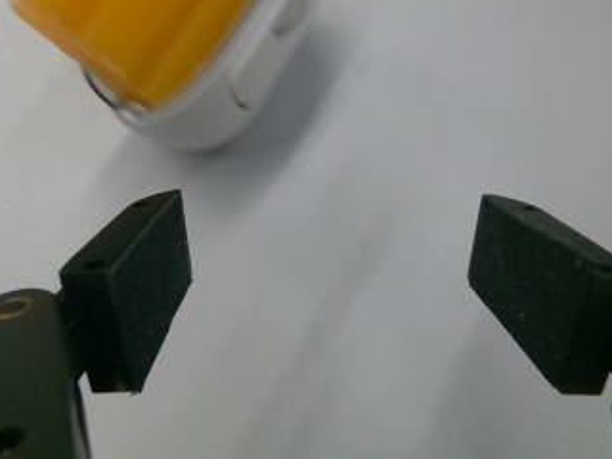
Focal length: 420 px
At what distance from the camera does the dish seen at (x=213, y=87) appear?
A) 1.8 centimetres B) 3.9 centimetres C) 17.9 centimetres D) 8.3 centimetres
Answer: C
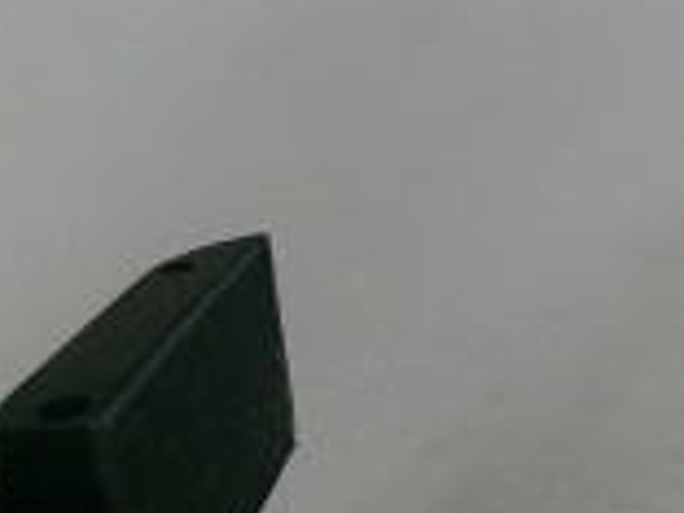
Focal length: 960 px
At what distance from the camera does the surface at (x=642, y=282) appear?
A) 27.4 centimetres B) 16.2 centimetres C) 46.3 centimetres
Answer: B
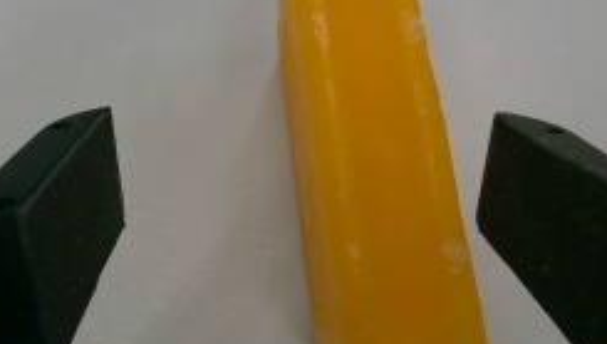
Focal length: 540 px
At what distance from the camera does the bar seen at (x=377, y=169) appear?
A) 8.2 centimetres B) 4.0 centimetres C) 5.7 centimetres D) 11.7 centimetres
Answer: D
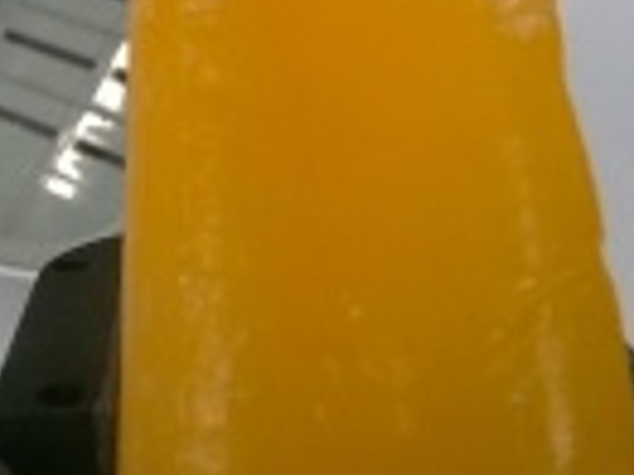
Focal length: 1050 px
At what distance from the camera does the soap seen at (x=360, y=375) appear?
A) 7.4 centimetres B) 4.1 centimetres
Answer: A
